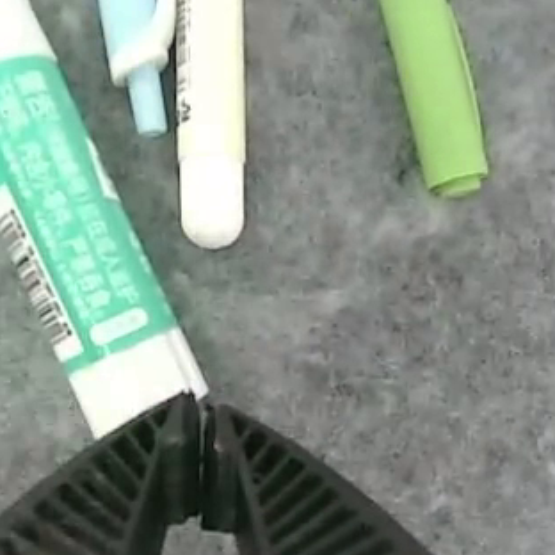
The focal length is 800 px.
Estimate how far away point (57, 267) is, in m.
0.126
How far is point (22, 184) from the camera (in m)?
0.126
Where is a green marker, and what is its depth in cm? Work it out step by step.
Pixel: (436, 82)
Endpoints: (387, 37), (454, 20)
Apparent size = √((454 − 387)² + (37 − 20)²) = 69 px
Actual size ≈ 1.2 cm
Depth = focal length × actual size ÷ apparent size = 800 × 1.2 ÷ 69 = 13.9 cm
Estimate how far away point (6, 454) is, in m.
0.135
